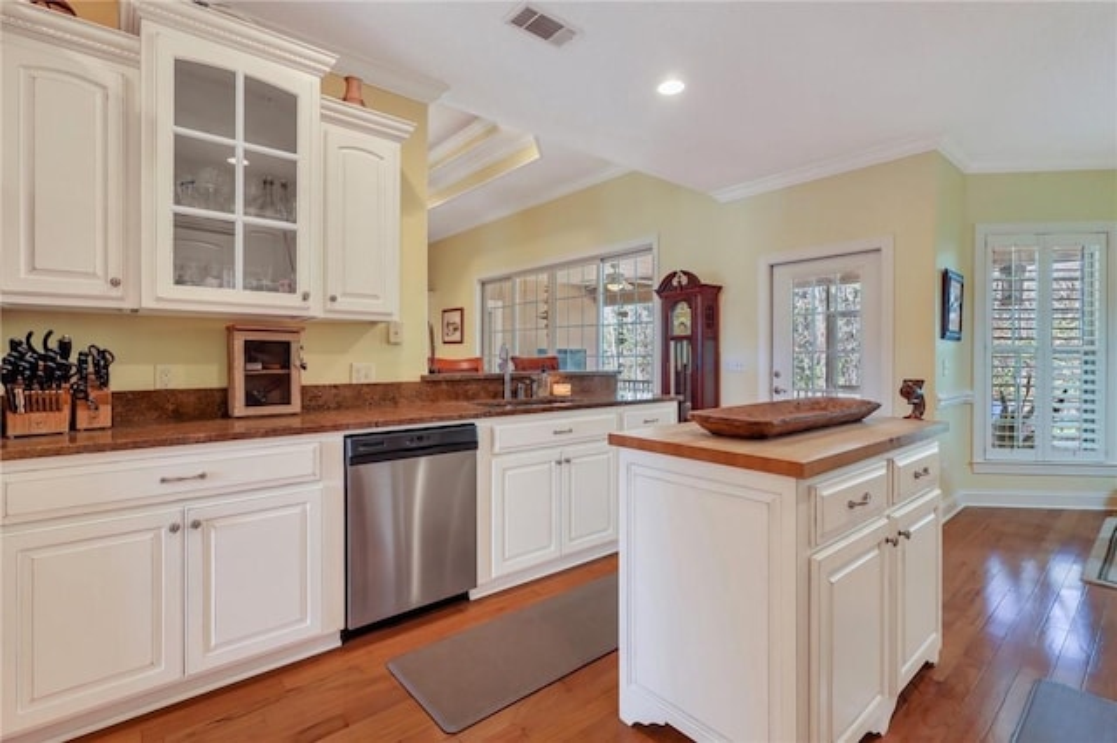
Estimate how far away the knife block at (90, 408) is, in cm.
185.8
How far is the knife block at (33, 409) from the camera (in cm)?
171.5
